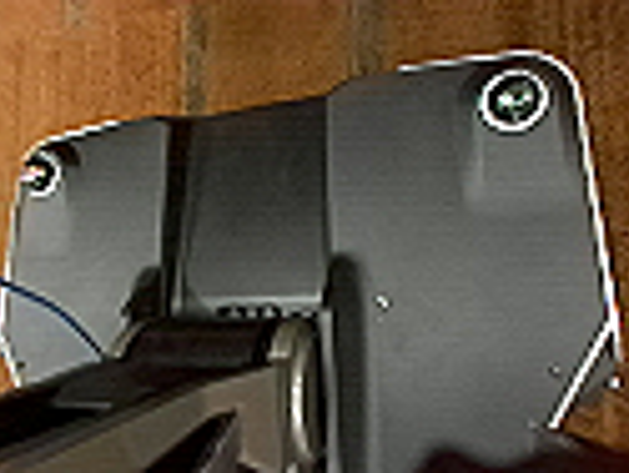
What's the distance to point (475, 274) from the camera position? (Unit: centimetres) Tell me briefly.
Estimated at 38.4 centimeters.

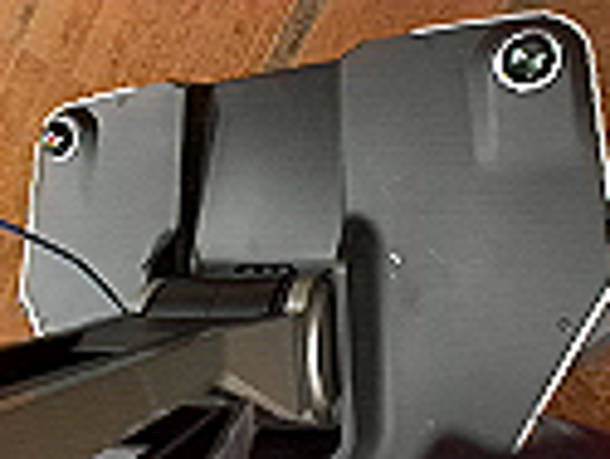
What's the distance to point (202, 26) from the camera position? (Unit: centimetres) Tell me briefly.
Estimated at 81.2 centimeters.

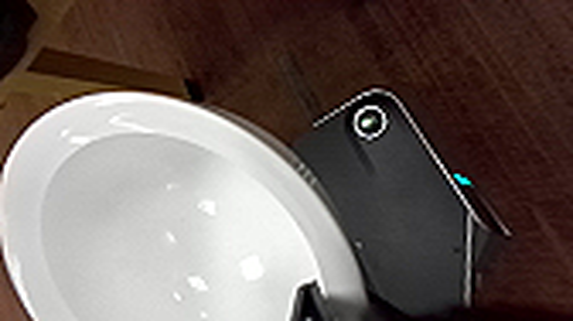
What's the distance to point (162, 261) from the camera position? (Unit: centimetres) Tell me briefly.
Estimated at 16.2 centimeters.

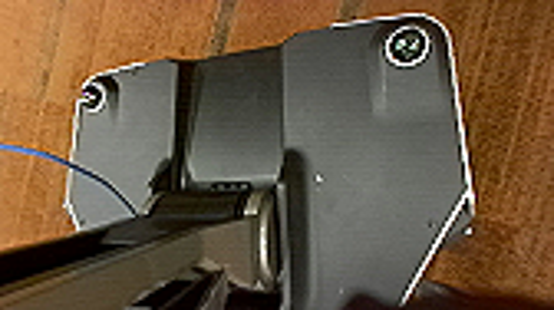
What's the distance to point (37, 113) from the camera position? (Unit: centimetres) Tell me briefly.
Estimated at 96.8 centimeters.

